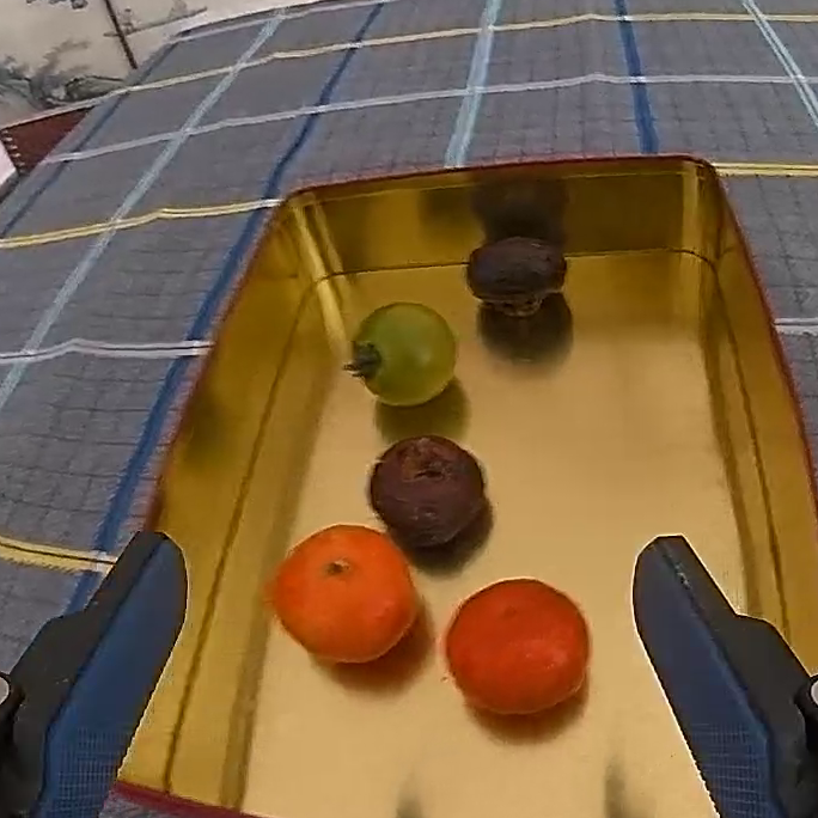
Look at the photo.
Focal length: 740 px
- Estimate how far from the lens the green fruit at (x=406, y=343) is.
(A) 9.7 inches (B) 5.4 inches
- (A)
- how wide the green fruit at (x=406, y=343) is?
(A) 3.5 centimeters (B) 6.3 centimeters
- (A)
